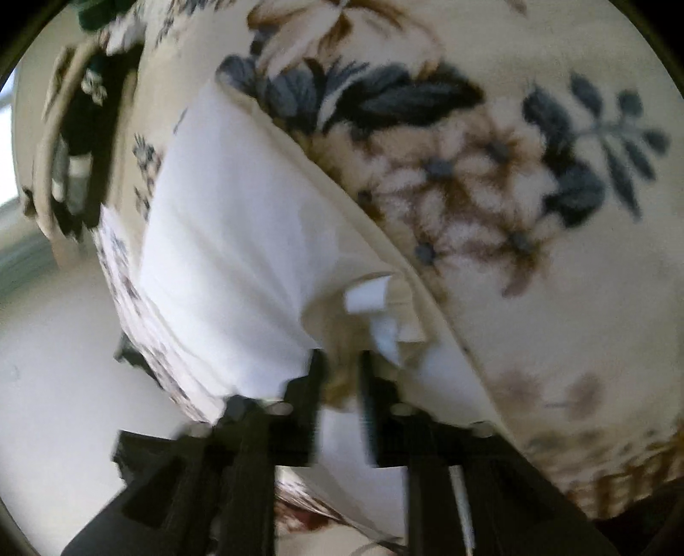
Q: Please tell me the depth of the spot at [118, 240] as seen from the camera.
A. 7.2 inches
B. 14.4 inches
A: B
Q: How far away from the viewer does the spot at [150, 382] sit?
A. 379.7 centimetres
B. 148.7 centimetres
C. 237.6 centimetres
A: B
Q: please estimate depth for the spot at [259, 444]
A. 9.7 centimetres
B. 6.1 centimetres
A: B
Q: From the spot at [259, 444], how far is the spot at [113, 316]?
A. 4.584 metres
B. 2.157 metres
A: B
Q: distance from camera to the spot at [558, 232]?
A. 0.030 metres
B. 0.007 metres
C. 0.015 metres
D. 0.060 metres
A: D
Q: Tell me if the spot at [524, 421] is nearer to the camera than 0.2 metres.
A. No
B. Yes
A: B
